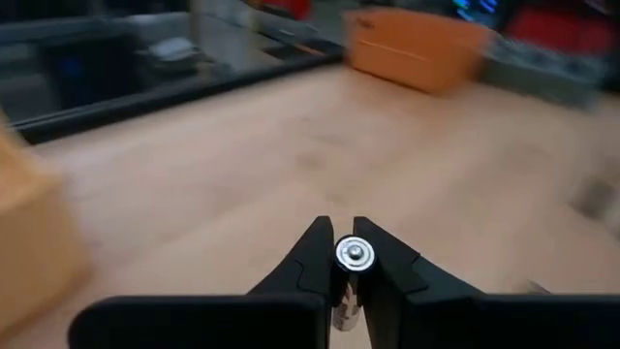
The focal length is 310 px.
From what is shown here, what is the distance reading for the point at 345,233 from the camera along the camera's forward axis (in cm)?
23.4

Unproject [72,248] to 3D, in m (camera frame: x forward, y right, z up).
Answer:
(0.179, -0.138, -0.041)

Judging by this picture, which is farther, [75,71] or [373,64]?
[75,71]

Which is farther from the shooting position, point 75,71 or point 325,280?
point 75,71

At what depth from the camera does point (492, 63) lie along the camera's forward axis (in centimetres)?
49.7

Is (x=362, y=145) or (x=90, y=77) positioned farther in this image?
(x=90, y=77)

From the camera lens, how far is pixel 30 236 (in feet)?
0.486

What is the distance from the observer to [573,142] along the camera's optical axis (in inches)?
14.32

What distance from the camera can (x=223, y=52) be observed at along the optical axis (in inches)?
121.54

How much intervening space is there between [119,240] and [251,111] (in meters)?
0.213

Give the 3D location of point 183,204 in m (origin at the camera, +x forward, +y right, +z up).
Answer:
(0.248, -0.102, -0.021)

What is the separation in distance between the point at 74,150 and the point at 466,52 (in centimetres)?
47.4

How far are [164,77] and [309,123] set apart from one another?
8.500 ft

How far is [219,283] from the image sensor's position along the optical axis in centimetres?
19.5

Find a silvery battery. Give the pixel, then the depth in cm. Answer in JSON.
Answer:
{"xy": [354, 254], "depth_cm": 7.9}

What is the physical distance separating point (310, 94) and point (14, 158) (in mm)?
321

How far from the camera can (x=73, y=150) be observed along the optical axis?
0.975 ft

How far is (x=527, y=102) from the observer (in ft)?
1.482
